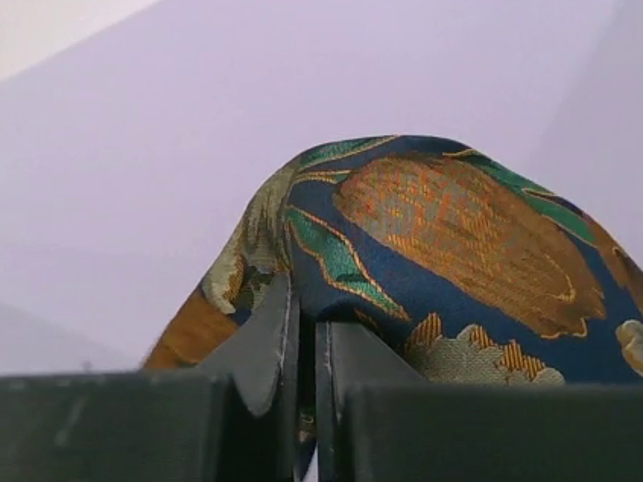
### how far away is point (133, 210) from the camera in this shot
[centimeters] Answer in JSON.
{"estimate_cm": 70.0}

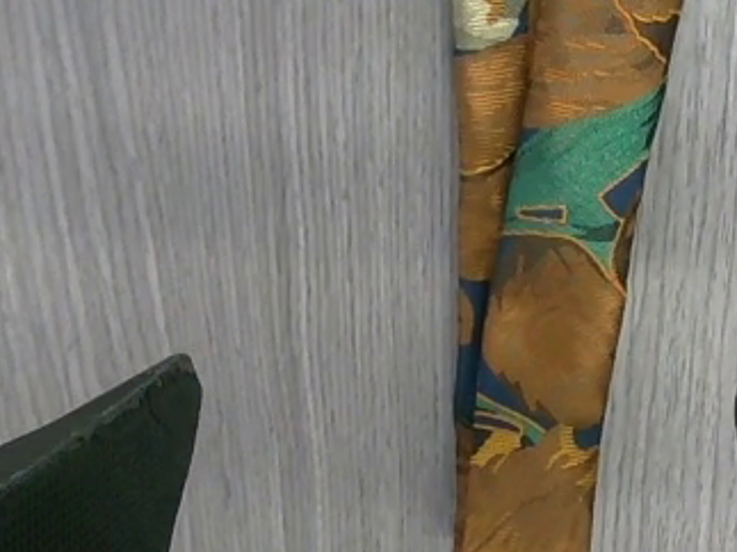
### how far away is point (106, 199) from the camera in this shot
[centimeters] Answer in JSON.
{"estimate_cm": 22.4}

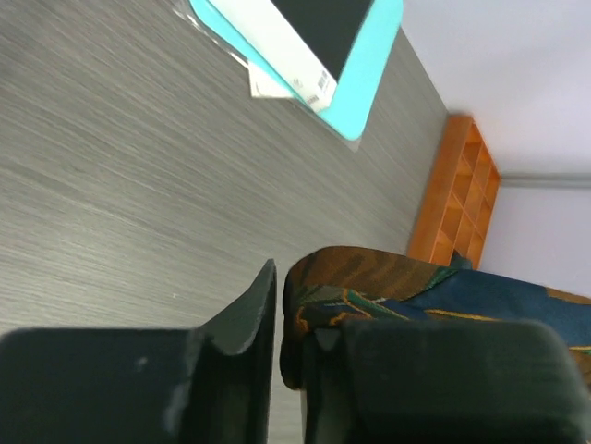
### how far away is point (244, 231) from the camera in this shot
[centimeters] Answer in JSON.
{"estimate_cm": 41.8}

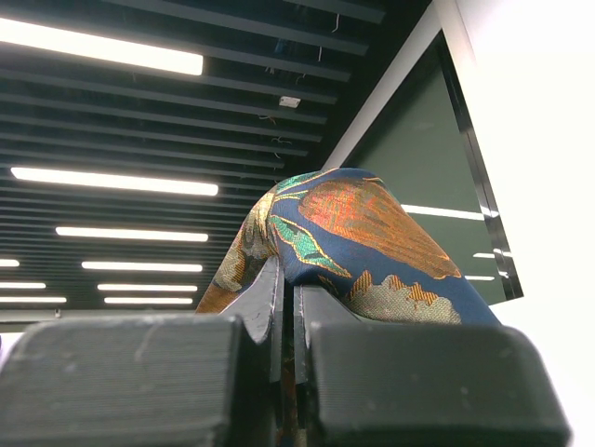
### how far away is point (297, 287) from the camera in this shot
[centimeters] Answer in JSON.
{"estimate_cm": 10.9}

